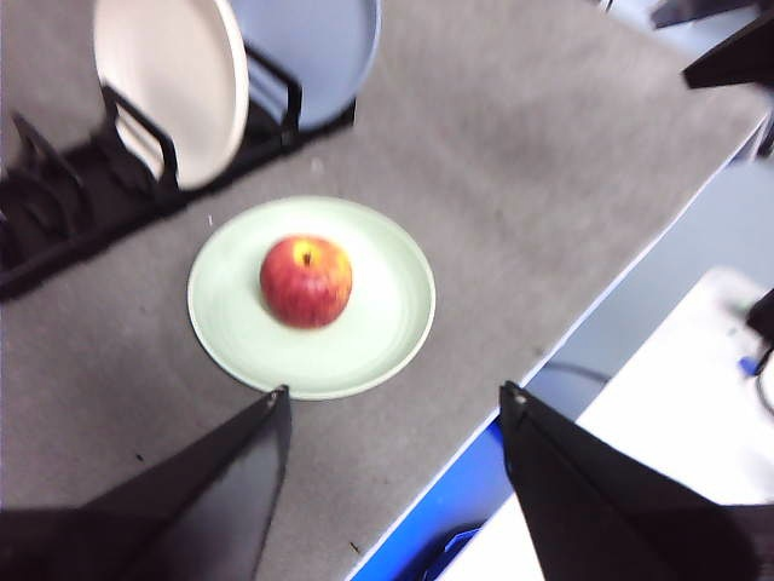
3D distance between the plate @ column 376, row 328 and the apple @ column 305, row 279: 3.3 in
